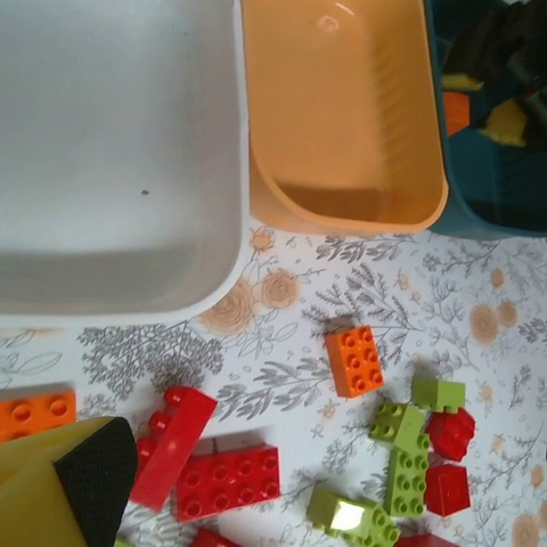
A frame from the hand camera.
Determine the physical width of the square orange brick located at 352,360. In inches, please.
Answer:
1.5 inches
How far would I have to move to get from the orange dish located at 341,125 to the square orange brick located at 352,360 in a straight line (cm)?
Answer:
19.9 centimeters
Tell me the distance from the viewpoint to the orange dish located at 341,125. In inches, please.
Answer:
15.0 inches
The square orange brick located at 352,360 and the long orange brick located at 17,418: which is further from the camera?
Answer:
The square orange brick
